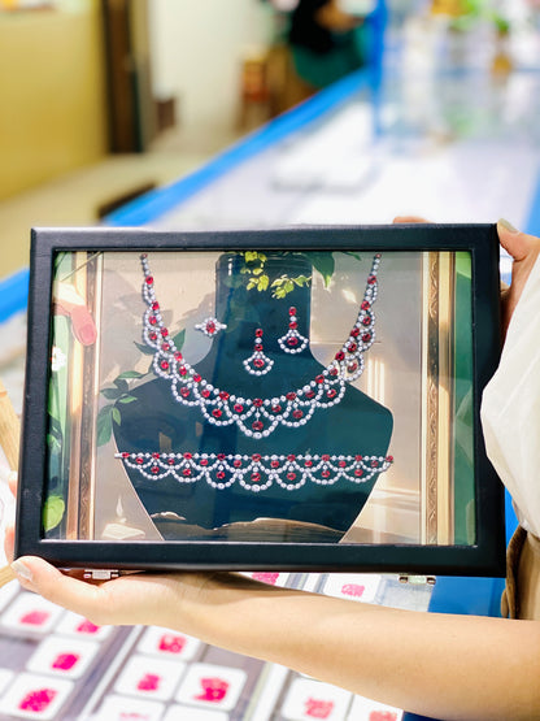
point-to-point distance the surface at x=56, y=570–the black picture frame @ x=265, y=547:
14.1 cm
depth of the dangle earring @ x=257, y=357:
88.2 cm
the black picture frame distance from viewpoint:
85.6 cm
